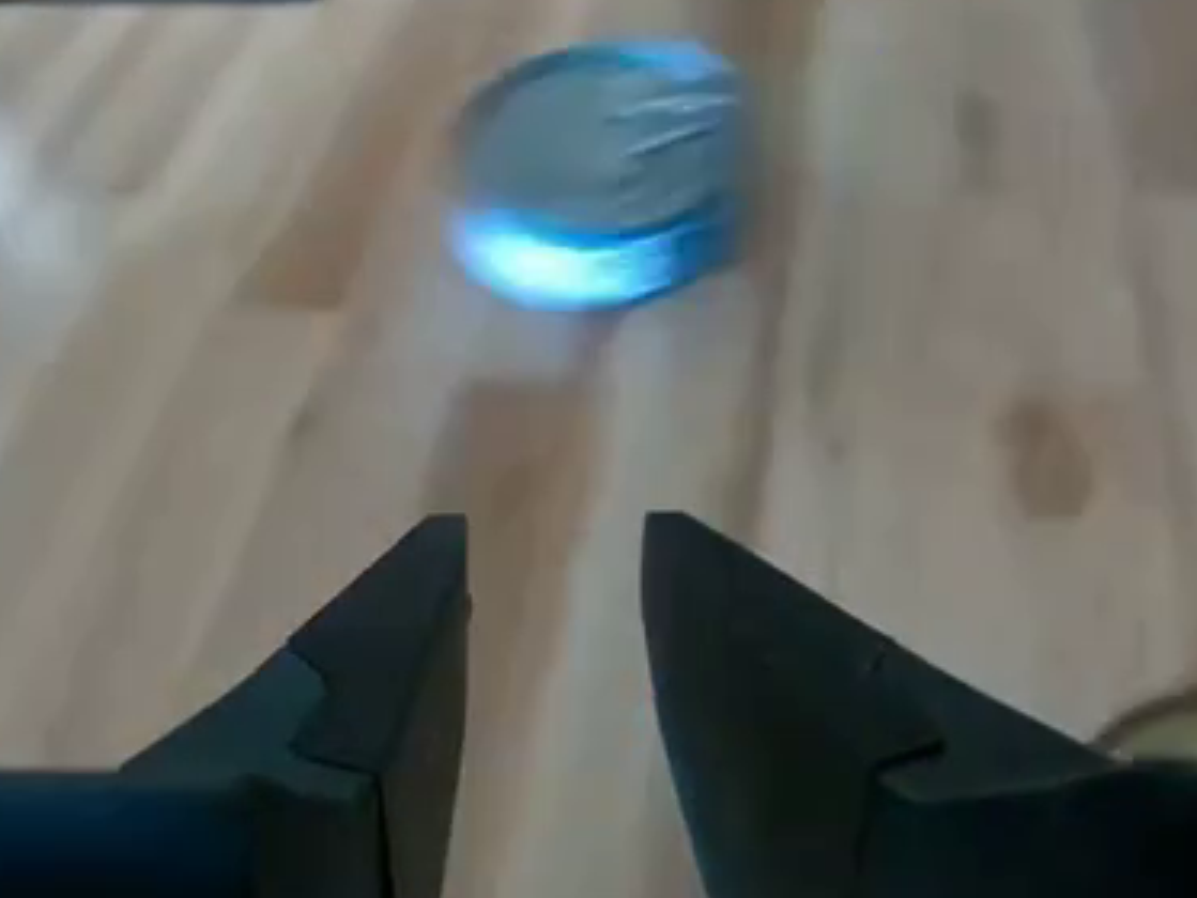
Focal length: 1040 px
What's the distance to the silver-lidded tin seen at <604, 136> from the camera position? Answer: 31 centimeters.
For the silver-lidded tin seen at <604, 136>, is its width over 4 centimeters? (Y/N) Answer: Y.
